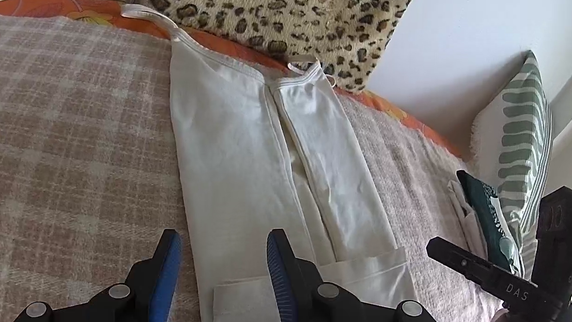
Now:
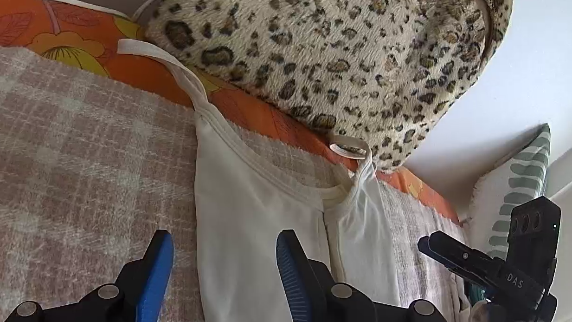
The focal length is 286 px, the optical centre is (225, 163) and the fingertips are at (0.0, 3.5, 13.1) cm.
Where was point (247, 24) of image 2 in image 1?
out of view
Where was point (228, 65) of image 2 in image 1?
[195, 15]
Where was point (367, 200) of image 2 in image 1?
[316, 89]
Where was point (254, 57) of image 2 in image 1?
[212, 7]
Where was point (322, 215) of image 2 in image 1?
[267, 87]
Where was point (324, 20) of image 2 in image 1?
out of view
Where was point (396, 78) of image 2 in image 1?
[332, 8]
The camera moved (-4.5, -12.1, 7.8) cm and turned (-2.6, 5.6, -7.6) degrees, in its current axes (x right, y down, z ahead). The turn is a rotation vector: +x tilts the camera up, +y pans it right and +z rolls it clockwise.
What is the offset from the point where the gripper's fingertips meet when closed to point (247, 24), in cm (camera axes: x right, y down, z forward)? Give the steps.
In image 1: out of view, so can't triangulate
Depth by eye ≈ 21.5 cm
Right of the camera ≈ 1.8 cm
Down from the camera ≈ -11.4 cm
From the fingertips = (right, down, depth) − fingertips = (1.8, -11.4, 21.5) − (0.0, 3.5, 13.1) = (1.8, -14.9, 8.4) cm
Would closing now pinch that exact spot? no
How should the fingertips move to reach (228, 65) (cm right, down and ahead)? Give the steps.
In image 1: (195, 15)
Lens distortion: too large to triangulate
Depth by eye ≈ 23.1 cm
Right of the camera ≈ 0.2 cm
Down from the camera ≈ -8.2 cm
From the fingertips = (right, down, depth) − fingertips = (0.2, -8.2, 23.1) − (0.0, 3.5, 13.1) = (0.2, -11.7, 10.0) cm
Would closing now pinch that exact spot? no
